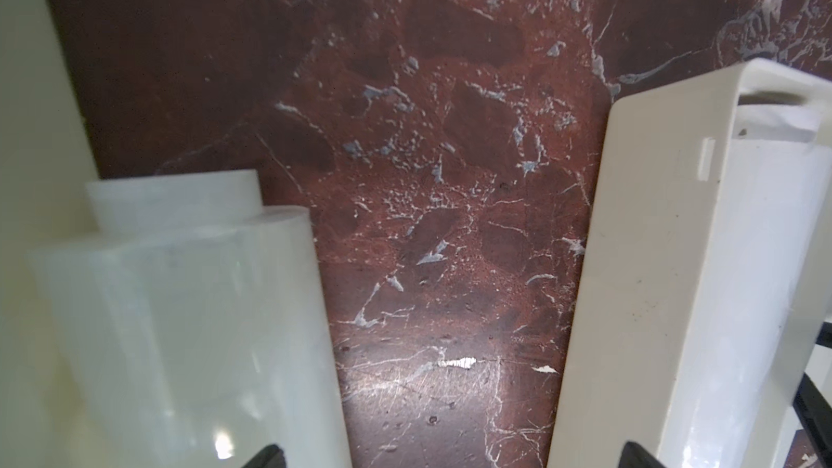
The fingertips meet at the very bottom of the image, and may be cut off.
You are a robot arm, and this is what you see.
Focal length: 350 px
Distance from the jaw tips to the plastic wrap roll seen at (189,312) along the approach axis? roughly 11 mm
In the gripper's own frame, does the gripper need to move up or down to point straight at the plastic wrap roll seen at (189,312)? up
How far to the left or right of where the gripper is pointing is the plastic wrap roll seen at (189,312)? left by 66 mm
